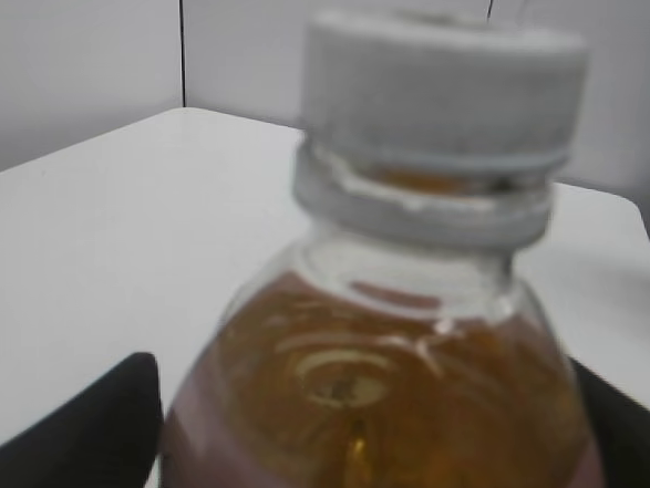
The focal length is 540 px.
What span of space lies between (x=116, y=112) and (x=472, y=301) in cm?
49.7

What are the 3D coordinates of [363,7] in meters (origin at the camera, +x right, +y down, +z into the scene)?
(0.045, -0.277, 0.631)

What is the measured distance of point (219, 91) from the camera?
0.727 metres

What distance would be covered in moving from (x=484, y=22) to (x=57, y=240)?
19.08 inches

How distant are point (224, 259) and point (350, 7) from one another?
0.383 meters

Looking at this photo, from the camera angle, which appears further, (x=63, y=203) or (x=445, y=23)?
(x=445, y=23)

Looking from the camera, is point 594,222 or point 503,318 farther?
point 594,222

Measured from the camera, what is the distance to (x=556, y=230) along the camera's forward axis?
509 mm

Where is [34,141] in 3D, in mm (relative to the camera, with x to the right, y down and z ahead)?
(-307, -109, 583)

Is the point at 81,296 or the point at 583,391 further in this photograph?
the point at 81,296

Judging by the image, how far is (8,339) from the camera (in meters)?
0.312

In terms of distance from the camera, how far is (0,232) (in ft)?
1.336

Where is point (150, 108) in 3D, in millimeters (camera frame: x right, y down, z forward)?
(-226, -175, 706)

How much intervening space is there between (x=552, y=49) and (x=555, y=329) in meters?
0.349

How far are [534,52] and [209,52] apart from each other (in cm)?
39.8

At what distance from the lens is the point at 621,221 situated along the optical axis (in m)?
0.541

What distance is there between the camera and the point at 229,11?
0.677 meters

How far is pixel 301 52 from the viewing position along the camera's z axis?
67.4 cm

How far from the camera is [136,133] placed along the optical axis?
621mm

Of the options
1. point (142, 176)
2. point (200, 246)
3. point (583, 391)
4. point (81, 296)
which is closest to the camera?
point (583, 391)

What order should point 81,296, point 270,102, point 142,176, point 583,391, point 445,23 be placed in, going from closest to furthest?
point 583,391
point 81,296
point 142,176
point 445,23
point 270,102

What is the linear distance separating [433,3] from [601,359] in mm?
434

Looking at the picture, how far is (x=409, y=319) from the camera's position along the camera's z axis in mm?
353
